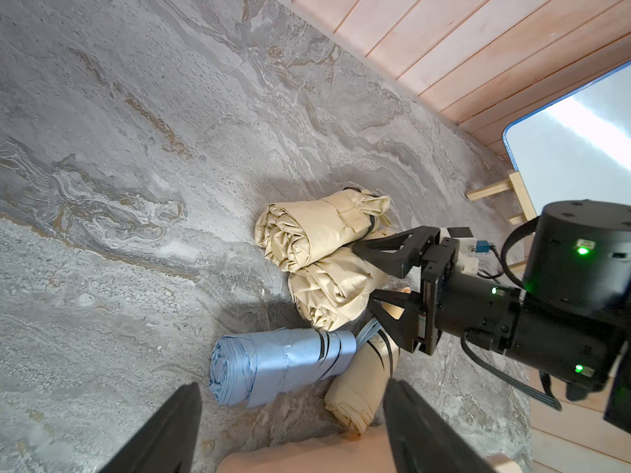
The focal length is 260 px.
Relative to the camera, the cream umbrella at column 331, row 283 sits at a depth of 26.6 cm.
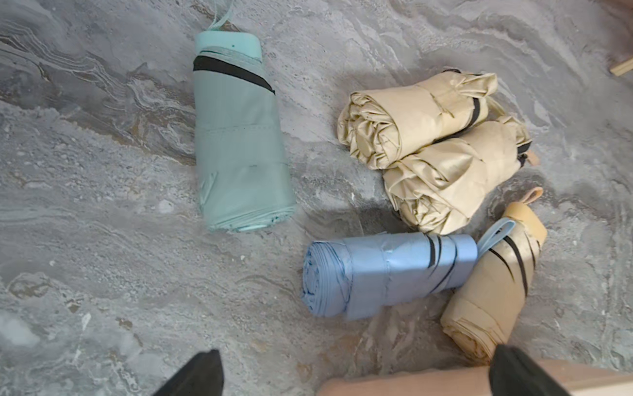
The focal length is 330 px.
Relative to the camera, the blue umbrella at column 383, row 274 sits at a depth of 24.9 cm.
